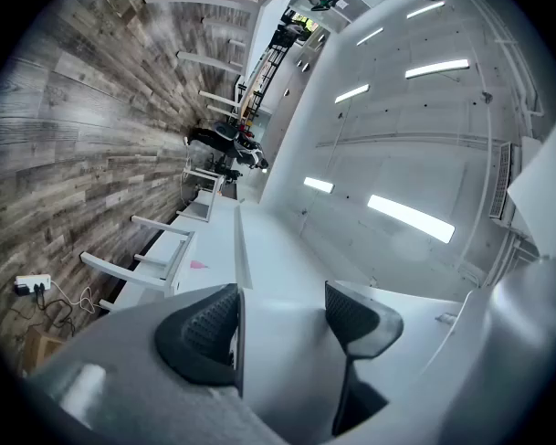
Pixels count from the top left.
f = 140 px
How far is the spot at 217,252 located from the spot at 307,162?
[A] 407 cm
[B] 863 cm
A

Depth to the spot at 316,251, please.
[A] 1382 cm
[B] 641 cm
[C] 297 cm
C

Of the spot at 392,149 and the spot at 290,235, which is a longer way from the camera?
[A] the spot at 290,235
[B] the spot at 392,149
A

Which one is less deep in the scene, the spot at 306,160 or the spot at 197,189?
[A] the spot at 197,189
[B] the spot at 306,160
A

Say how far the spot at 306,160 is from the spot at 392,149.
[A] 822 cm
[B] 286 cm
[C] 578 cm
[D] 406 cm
B

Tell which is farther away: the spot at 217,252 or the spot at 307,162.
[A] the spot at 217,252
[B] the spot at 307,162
B

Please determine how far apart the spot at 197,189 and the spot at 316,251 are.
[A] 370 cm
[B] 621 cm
A

